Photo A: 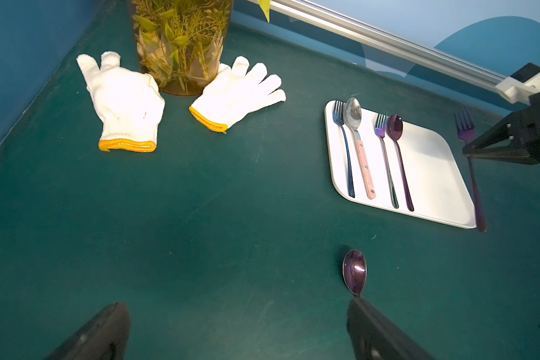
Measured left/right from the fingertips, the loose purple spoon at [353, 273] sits 15 cm to the right.
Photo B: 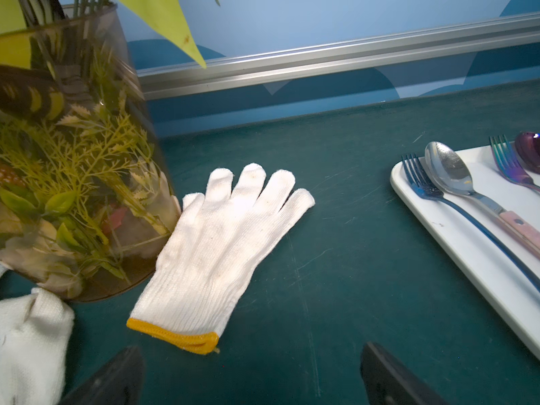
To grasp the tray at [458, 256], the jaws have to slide right.
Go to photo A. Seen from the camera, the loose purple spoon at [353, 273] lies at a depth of 30 cm.
